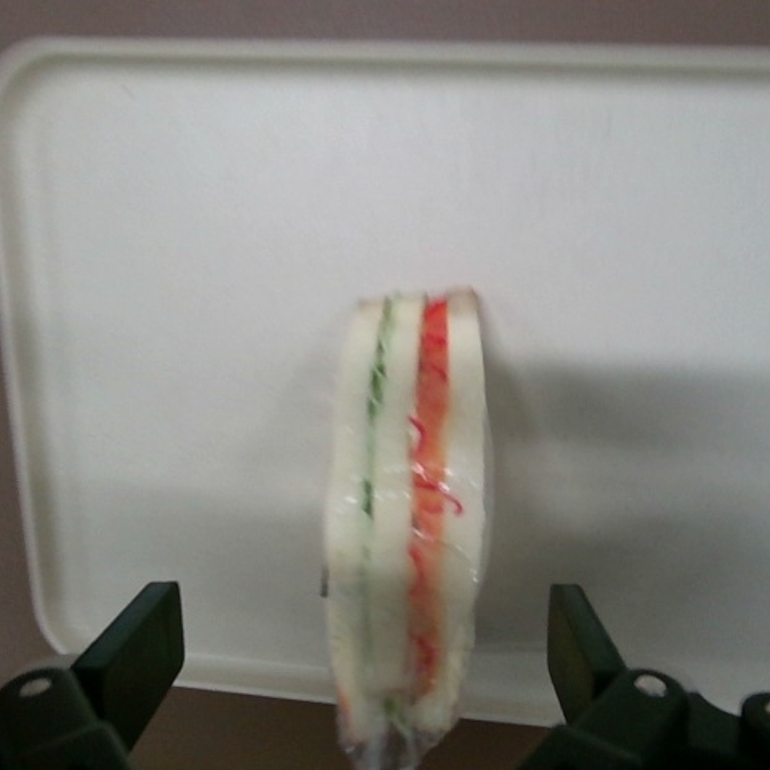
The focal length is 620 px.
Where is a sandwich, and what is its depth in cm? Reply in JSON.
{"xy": [409, 530], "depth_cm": 17.8}
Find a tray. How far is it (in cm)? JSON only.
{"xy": [733, 241], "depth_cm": 22.3}
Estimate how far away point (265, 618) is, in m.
0.279
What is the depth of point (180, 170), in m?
0.236
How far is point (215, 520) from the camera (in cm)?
27.0
